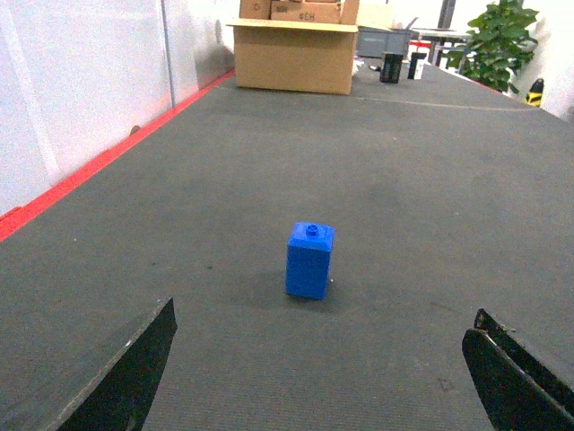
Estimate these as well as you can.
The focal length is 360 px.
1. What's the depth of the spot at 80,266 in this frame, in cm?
About 44.0 centimeters.
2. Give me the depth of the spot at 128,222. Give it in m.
About 0.533 meters.
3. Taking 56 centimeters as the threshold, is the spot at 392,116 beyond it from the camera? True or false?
True.
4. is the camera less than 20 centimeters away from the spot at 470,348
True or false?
True.
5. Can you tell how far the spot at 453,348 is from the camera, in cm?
About 35.4 centimeters.
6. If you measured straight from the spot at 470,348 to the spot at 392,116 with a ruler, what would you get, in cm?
About 117.4 centimeters.
